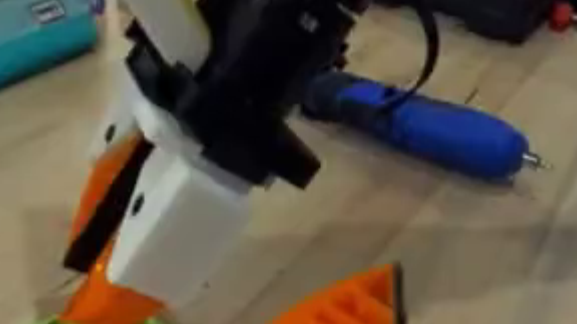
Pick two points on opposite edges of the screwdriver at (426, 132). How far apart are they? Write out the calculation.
Actual span ≈ 4.6 cm
Edges: (417, 157), (438, 101)
Apparent span = √((438 − 417)² + (157 − 101)²) = 60 px
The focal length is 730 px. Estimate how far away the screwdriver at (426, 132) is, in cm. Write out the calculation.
Depth = focal length × actual span ÷ apparent span = 730 × 4.6 ÷ 60 = 56.0 cm
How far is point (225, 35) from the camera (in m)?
0.29
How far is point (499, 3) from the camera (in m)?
0.80
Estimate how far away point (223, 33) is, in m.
0.29
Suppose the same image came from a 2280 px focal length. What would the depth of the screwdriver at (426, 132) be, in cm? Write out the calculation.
Depth = focal length × actual span ÷ apparent span = 2280 × 4.6 ÷ 60 = 174.8 cm
